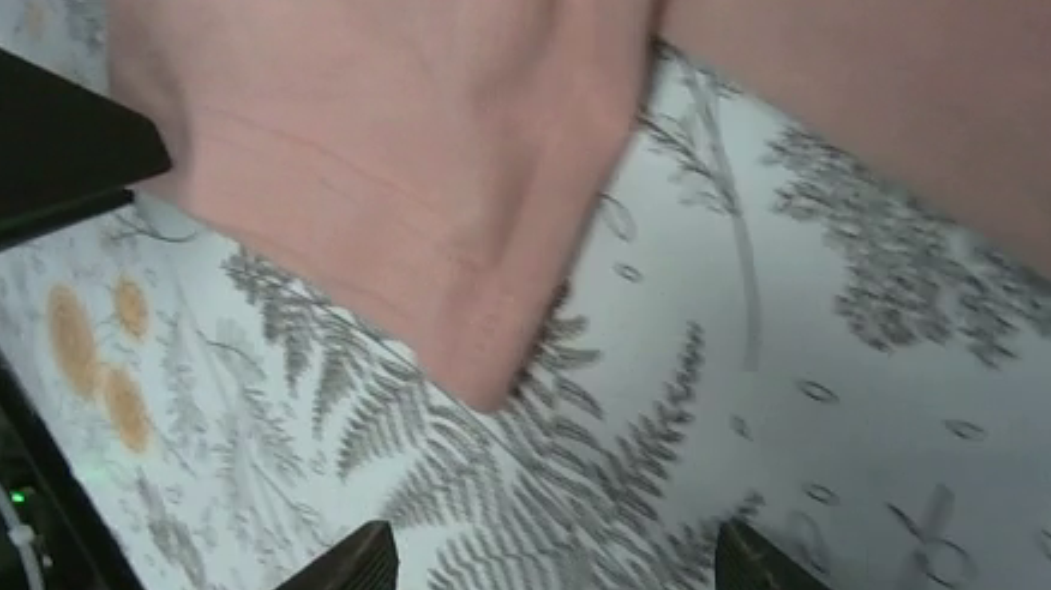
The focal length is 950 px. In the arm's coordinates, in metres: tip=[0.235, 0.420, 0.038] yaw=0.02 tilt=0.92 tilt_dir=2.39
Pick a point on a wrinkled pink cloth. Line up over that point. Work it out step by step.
Wrinkled pink cloth: at (377, 37)
Going straight down, the gripper lands at: (639, 505)
Gap right in the image ≈ -0.063 m
Gap up in the image ≈ 0.080 m
Image right, in the arm's axes = (cos(yaw), sin(yaw)) = (cos(0.02), sin(0.02)) = (1.000, 0.020)
Image up, in the arm's axes = (-sin(yaw), cos(yaw)) = (-0.020, 1.000)
Move = gap right * image right + gap up * image up = -0.063 * (1.000, 0.020) + 0.080 * (-0.020, 1.000) = (-0.065, 0.079) m
New position = tip + move = (0.235, 0.420) + (-0.065, 0.079) = (0.170, 0.499) m
Length of the move = sqrt((-0.065)^2 + 0.079^2) = 0.102 m
Lined up before the move (within 0.02 m)? 0.102 >= 0.02, so no
